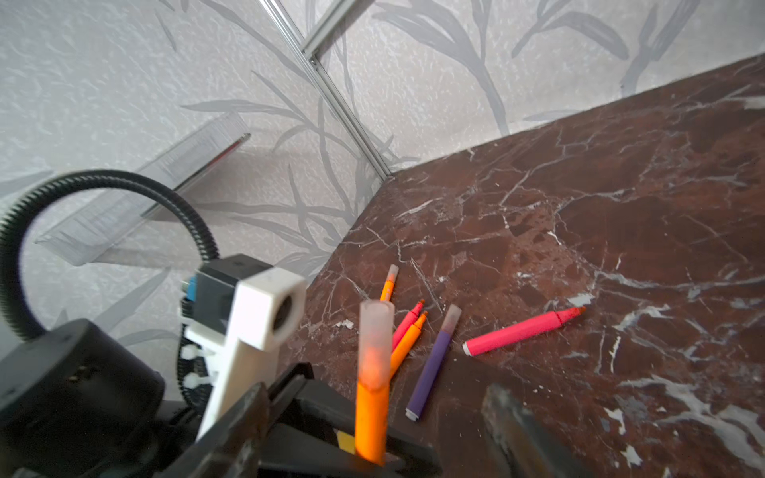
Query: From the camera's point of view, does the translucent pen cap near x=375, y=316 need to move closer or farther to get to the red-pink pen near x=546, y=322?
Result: farther
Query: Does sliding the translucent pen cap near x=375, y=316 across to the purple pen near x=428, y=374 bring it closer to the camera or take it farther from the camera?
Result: farther
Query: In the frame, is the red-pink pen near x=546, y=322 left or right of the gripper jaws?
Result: right
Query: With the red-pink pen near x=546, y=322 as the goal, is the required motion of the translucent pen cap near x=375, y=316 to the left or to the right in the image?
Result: right
